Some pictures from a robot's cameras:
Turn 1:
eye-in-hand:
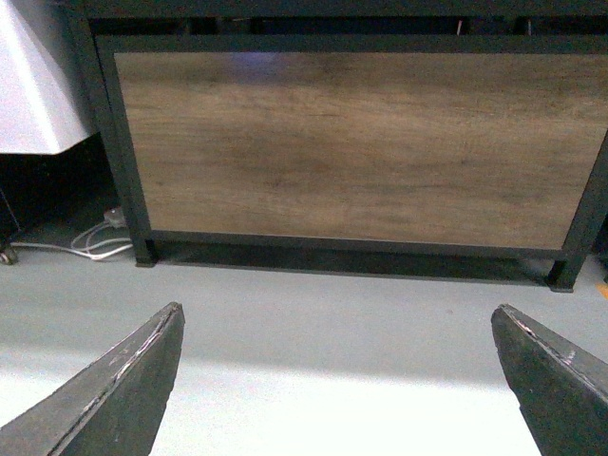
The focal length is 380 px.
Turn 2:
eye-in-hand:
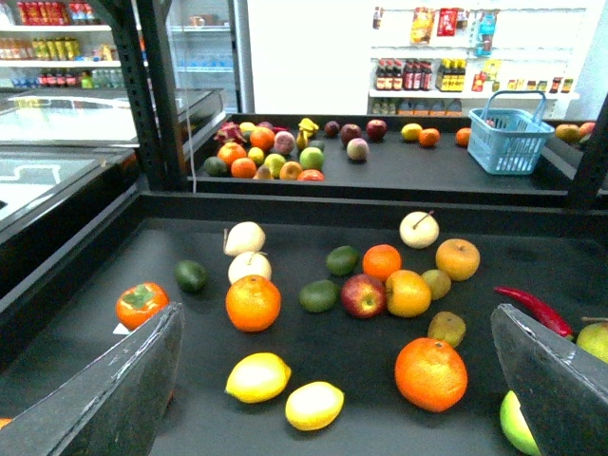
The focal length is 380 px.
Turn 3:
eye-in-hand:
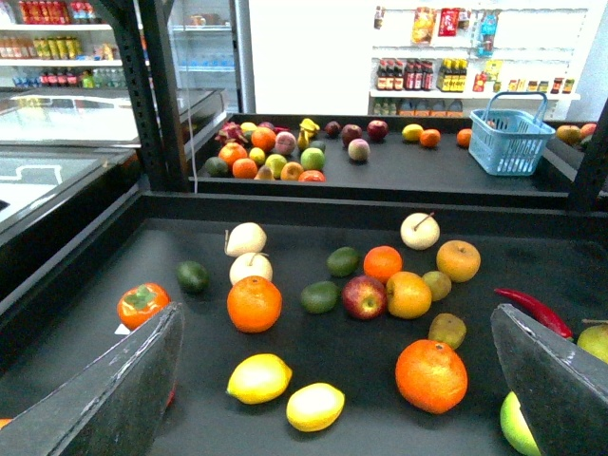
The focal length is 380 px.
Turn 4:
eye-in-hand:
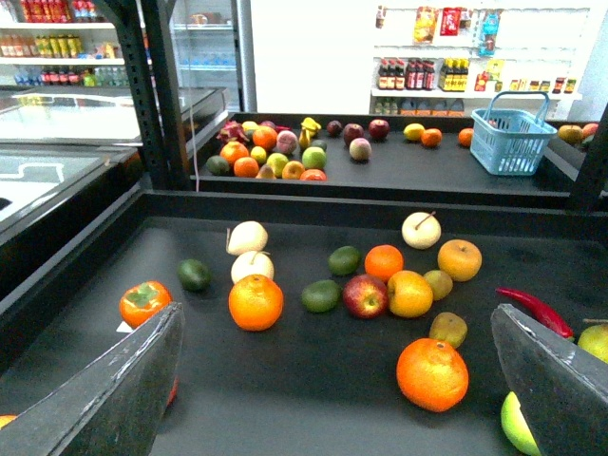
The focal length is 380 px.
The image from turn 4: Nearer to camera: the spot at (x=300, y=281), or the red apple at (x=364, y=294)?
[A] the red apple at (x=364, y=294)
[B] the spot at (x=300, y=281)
[A] the red apple at (x=364, y=294)
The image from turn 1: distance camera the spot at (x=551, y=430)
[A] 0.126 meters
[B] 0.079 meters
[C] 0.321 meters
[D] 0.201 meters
[B] 0.079 meters
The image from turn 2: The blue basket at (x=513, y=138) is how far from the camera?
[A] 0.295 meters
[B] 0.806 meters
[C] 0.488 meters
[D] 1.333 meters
[D] 1.333 meters
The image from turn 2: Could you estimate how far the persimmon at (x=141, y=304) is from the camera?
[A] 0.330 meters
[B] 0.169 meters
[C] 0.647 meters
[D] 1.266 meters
[C] 0.647 meters
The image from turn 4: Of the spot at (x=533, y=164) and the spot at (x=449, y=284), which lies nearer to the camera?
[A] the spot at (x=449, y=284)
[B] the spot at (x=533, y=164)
[A] the spot at (x=449, y=284)
